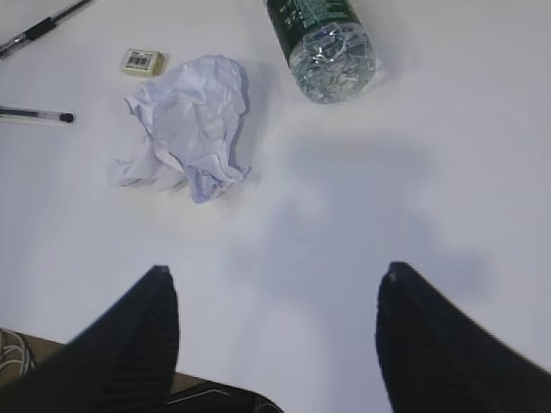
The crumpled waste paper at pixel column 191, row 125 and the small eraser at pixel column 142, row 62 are 5 in apart.
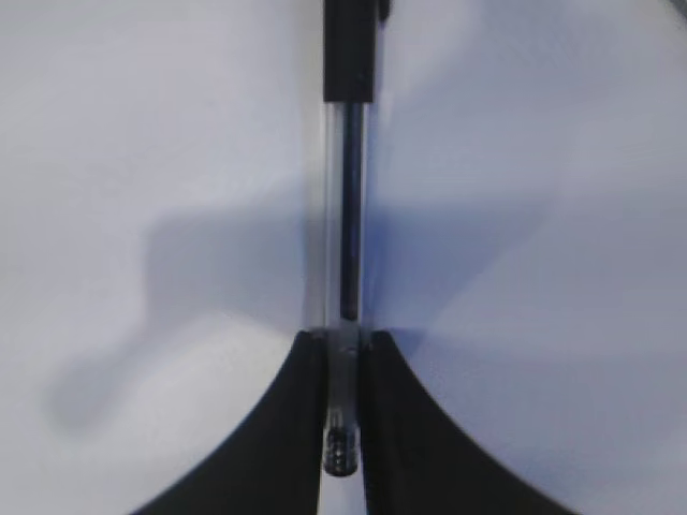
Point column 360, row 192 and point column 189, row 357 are 2 in apart.
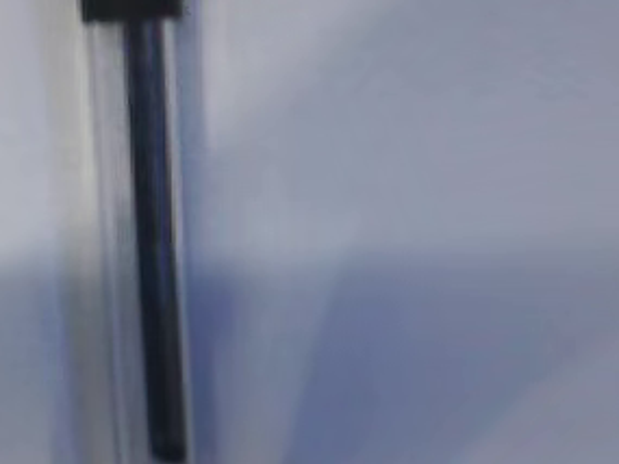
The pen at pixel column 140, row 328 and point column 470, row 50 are 2 in apart.
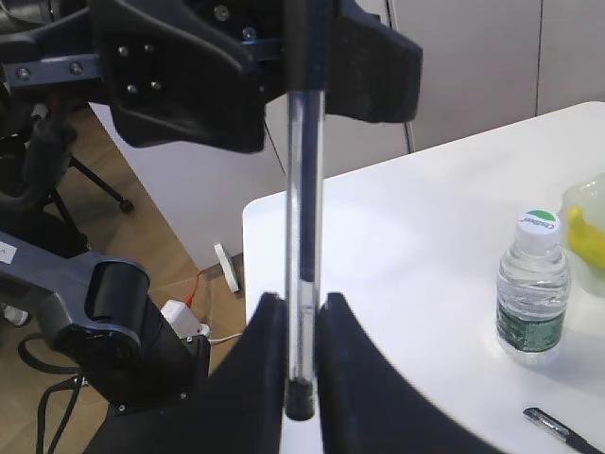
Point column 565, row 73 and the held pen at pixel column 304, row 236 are 57 in apart.
